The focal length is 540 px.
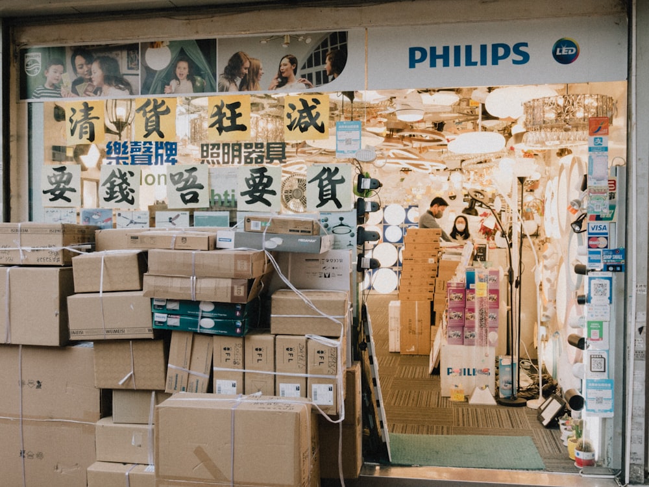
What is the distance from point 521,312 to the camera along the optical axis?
252 inches

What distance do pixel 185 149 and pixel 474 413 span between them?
10.8 ft

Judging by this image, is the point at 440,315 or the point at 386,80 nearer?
the point at 386,80

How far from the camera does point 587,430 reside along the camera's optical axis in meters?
3.50

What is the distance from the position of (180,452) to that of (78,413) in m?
1.02

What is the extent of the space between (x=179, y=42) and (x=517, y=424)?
3.94 metres

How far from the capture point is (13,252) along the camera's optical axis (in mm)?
3223

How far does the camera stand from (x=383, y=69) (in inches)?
140

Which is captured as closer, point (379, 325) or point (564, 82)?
point (564, 82)

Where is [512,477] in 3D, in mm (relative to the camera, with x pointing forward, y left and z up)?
(3354, -1169, -1456)

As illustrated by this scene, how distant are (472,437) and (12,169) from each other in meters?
3.97

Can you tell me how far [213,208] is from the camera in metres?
3.75

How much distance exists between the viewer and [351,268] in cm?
344

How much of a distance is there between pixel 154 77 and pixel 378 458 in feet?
10.0

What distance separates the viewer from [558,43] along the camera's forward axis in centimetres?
341

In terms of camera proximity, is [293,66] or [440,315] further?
[440,315]

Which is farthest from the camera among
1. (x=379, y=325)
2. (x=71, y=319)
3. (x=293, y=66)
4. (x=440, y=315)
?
(x=379, y=325)

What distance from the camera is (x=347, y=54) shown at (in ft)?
11.7

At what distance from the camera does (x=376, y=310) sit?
1028 centimetres

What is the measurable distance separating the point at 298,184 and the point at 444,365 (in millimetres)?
2586

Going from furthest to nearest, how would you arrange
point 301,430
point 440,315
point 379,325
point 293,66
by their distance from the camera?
1. point 379,325
2. point 440,315
3. point 293,66
4. point 301,430

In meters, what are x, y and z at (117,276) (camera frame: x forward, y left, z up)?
(3.07, 1.18, -0.19)

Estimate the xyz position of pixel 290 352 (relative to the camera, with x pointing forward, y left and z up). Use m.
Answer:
(2.87, 0.18, -0.58)
